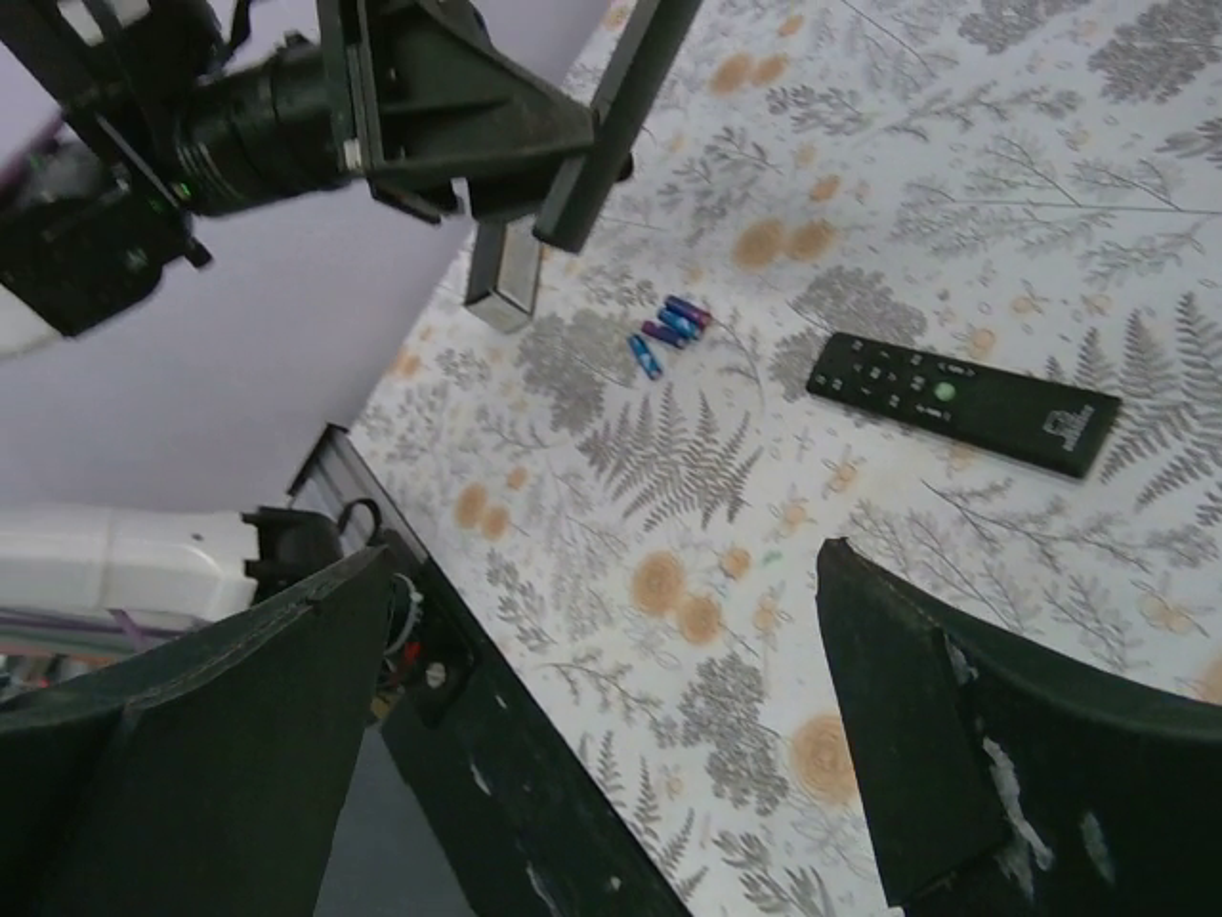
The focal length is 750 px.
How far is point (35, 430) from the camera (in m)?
0.673
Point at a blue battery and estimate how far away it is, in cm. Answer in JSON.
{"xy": [638, 344], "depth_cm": 54.2}
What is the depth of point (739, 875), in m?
0.367
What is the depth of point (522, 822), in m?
0.469
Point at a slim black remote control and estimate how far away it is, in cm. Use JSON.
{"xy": [1051, 425], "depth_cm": 33.1}
